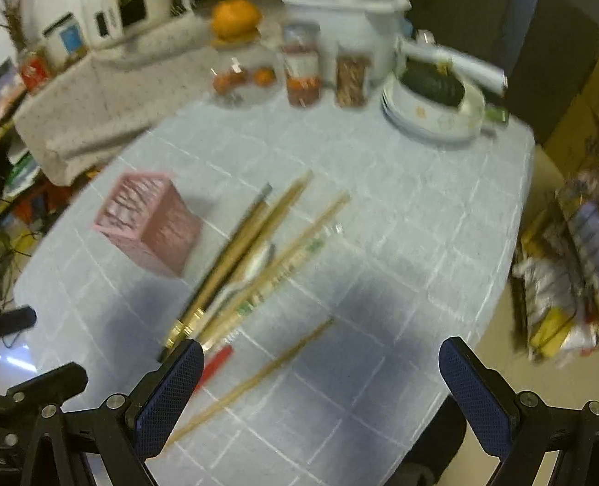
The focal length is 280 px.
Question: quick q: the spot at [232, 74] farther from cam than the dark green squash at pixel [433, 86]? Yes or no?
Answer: yes

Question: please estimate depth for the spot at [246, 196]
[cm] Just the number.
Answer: 35.4

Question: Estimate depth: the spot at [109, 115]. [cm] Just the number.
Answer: 55.8

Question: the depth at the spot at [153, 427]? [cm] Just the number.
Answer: 6.3

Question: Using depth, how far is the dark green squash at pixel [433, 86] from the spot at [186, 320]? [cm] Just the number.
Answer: 42.7

